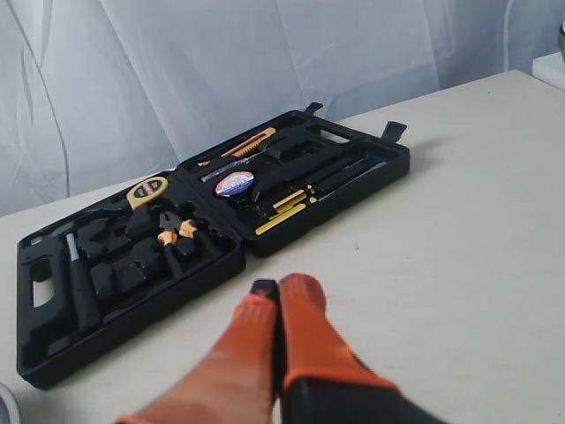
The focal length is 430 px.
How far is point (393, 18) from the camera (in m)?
0.655
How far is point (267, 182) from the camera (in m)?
0.509
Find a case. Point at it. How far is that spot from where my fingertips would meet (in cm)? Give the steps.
Where the fingertips would meet: at (279, 309), depth ≈ 12.0 cm
Case: at (124, 262), depth ≈ 45.9 cm
Forward = object depth - fingertip depth = 45.9 - 12.0 = 33.9 cm
Right of the fingertips ≈ -16.4 cm
Down from the fingertips ≈ 4.0 cm
Straight-line distance = sqrt(forward^2 + right^2 + down^2) = sqrt(33.9^2 + (-16.4)^2 + 4.0^2) = 37.9 cm
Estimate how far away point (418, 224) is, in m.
0.417
